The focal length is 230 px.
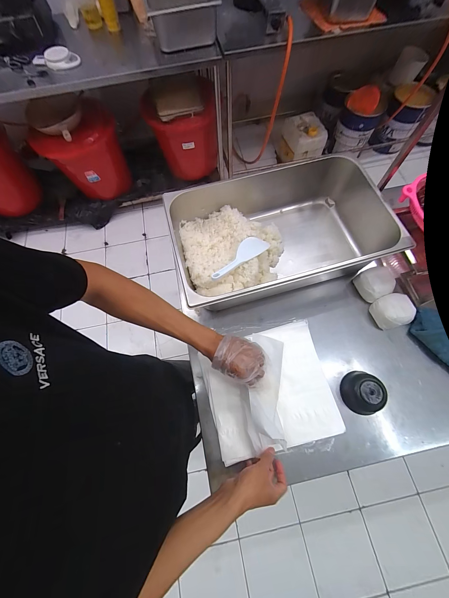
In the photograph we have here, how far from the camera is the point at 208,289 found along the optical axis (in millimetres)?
584

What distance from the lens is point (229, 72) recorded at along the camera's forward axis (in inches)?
48.13

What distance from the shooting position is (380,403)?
50.5cm

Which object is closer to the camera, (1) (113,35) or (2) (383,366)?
(2) (383,366)

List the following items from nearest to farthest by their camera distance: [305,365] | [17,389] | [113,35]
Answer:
[17,389]
[305,365]
[113,35]

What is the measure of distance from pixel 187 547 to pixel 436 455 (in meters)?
1.520

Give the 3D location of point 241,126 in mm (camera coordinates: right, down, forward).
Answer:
(164, -1626, 2208)

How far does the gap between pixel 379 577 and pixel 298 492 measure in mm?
412

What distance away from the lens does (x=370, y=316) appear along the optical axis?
61.8 centimetres

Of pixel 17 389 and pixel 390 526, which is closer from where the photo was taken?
pixel 17 389

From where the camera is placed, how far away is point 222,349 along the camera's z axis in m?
0.477

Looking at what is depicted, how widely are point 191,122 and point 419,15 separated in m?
1.256

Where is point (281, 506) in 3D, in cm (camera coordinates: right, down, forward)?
(29.0, 104.9, 118.3)

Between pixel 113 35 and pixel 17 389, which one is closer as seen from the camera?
pixel 17 389

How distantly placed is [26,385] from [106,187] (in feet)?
5.213

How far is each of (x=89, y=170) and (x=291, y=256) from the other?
4.793ft

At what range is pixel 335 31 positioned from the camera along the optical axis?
1130mm

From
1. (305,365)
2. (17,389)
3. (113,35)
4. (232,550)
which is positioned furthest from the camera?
(113,35)

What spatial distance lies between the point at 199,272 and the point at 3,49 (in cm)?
166.8

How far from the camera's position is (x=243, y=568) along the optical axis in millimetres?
1055

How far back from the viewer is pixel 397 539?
1.135m

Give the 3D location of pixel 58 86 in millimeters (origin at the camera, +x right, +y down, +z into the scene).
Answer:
(-795, -1021, 1124)

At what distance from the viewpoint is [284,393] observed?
554 mm
